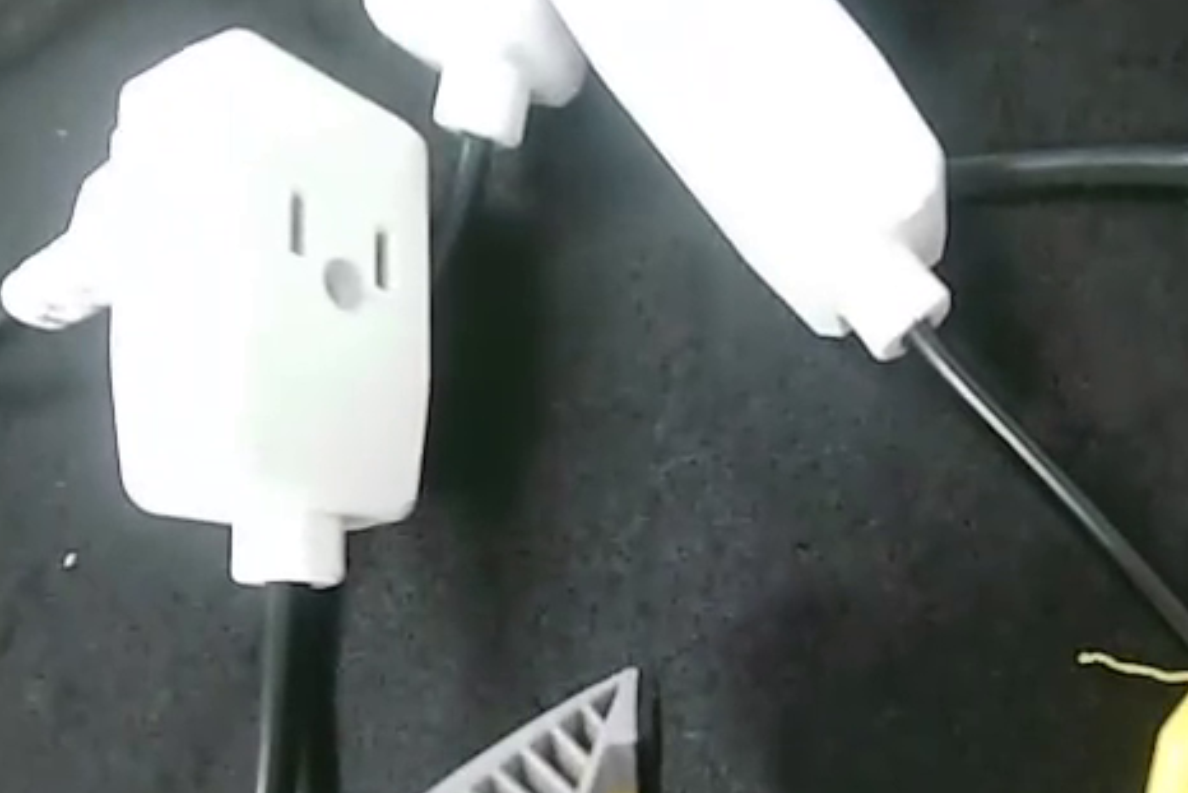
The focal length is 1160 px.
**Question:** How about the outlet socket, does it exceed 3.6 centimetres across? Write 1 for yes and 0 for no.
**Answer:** 1

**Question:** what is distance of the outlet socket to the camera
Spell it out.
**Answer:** twelve centimetres

